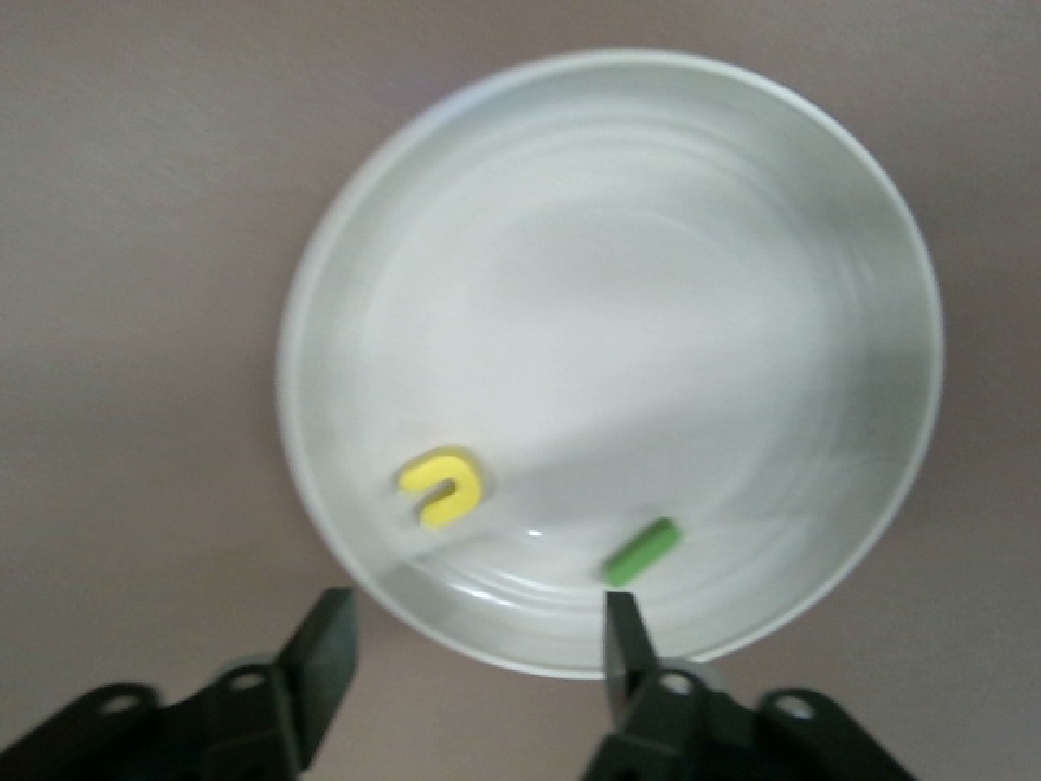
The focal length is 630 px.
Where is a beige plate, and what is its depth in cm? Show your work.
Pixel: (651, 293)
Edges: (280, 416), (940, 309)
Size in pixels = sqrt((940 - 280)^2 + (416 - 309)^2) = 669 px
Real size: about 19.5 cm
Depth = focal length * real size / size in pixels = 630 * 19.5 / 669 = 18.4 cm
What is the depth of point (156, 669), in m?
0.243
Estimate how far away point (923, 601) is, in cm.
24.5
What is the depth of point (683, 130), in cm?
17.5
